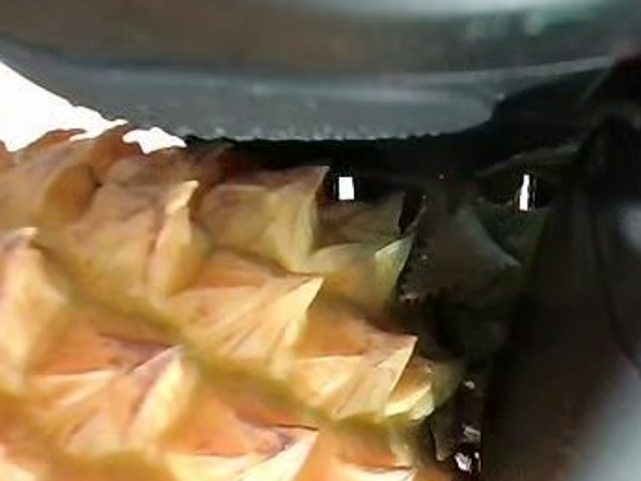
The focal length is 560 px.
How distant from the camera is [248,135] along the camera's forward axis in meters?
0.075

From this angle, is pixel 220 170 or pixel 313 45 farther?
pixel 220 170

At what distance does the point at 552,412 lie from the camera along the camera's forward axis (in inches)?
2.28

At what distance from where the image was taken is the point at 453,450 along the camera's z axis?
0.078 metres

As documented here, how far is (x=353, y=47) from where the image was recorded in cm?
5.7

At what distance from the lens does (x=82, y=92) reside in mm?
70

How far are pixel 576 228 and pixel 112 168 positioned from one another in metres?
0.064

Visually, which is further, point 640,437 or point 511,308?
point 511,308

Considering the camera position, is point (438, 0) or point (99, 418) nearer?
point (438, 0)

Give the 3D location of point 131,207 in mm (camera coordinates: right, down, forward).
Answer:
(-24, -3, 81)

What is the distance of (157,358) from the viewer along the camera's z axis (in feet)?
0.248

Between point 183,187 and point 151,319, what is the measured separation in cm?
1.8

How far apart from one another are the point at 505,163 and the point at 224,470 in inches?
2.18

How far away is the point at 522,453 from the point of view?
63 mm

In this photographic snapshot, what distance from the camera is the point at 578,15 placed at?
5.1 centimetres

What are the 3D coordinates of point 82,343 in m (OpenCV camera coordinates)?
(-0.029, 0.014, 0.078)

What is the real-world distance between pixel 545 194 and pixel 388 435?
40mm

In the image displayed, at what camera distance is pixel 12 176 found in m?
0.088

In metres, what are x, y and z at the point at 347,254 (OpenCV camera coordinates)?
(0.004, 0.002, 0.079)

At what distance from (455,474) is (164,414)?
41 millimetres

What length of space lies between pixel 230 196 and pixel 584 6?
4.9 centimetres
